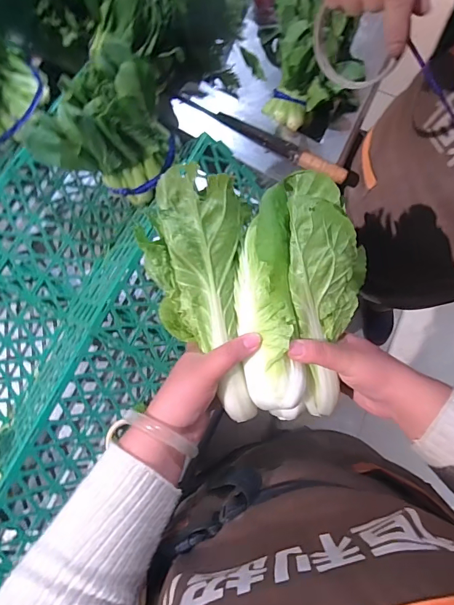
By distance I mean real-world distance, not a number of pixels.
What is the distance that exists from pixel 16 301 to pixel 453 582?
67.2cm

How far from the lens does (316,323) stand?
0.383m

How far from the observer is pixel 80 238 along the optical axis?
2.296ft

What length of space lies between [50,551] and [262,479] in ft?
0.663

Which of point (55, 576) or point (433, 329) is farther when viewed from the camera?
point (433, 329)

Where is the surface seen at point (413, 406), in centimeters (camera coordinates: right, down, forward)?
(16.8, 9.4, 36.2)

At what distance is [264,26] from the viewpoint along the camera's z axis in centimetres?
86.0

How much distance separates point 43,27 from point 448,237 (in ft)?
2.490

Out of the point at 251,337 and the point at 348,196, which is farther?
the point at 348,196

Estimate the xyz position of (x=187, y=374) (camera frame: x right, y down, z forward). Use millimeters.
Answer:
(-37, 68, 379)

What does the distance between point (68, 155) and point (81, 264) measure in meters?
0.187

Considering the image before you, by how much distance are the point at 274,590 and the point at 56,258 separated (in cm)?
60.1

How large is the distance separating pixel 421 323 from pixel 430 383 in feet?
3.922

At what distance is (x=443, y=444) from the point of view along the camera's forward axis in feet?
1.140

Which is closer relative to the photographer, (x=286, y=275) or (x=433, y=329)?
(x=286, y=275)

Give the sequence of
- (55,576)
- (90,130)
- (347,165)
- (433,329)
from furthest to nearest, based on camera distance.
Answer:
(433,329)
(347,165)
(90,130)
(55,576)

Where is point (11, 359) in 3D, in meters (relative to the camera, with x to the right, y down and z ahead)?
(-0.350, 0.093, 0.653)

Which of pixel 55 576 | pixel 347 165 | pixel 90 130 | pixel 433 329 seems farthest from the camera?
pixel 433 329

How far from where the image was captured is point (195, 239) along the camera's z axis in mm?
370

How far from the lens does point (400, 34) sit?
0.310 metres

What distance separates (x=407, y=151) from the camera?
625 mm

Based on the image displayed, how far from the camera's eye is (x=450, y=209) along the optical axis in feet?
1.936

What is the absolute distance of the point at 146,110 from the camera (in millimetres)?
589
